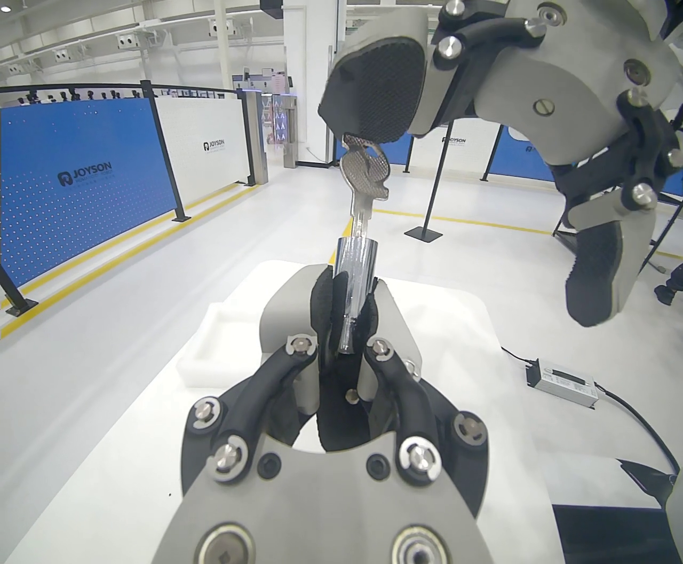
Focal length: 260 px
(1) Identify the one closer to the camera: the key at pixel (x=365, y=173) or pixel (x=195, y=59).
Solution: the key at pixel (x=365, y=173)
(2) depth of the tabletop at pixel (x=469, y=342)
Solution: about 50.9cm
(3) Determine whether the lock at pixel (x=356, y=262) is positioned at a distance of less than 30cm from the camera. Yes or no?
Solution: yes
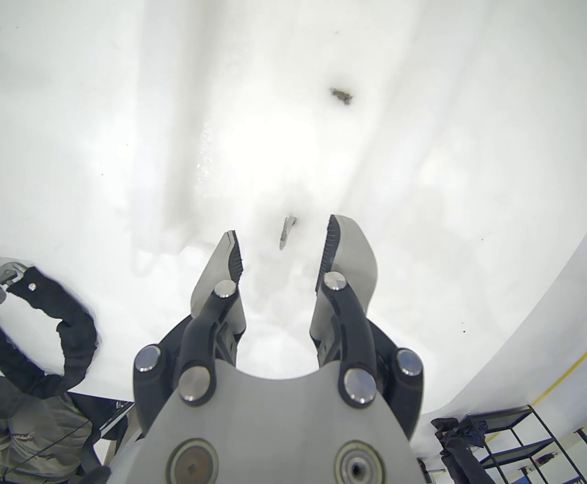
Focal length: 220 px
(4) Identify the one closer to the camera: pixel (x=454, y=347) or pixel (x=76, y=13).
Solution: pixel (x=76, y=13)
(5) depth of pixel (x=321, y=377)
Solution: about 6.0cm
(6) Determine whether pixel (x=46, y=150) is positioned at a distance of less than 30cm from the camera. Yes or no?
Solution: yes
